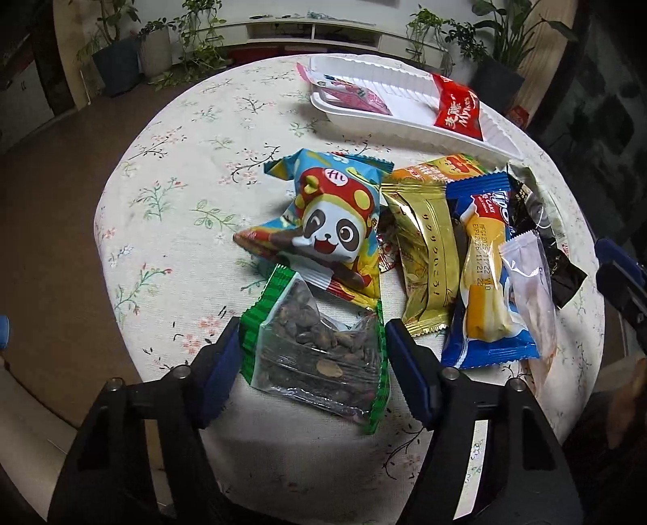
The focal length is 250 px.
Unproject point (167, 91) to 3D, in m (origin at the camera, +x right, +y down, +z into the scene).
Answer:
(-1.069, -1.213, 1.247)

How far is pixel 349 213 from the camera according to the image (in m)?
0.109

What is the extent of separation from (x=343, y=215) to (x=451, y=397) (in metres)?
0.084

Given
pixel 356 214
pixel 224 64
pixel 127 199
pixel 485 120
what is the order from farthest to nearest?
1. pixel 224 64
2. pixel 485 120
3. pixel 127 199
4. pixel 356 214

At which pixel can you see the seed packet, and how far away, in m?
[319,355], 0.103 m

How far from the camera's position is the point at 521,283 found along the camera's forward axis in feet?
0.362

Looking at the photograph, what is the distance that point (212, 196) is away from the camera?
0.162m

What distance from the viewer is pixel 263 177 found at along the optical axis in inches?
6.89

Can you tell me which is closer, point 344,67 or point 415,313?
point 415,313

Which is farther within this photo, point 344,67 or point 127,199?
point 344,67

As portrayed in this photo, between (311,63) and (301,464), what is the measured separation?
0.384 m

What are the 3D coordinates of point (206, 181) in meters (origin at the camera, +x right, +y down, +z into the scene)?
(-0.083, -0.060, 0.169)

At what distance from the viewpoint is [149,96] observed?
1.233m

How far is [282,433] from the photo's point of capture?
0.316 ft

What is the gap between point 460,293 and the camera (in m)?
0.121

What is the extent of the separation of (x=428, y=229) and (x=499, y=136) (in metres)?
0.284

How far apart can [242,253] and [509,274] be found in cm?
15.7

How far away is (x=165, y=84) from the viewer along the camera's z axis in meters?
1.282
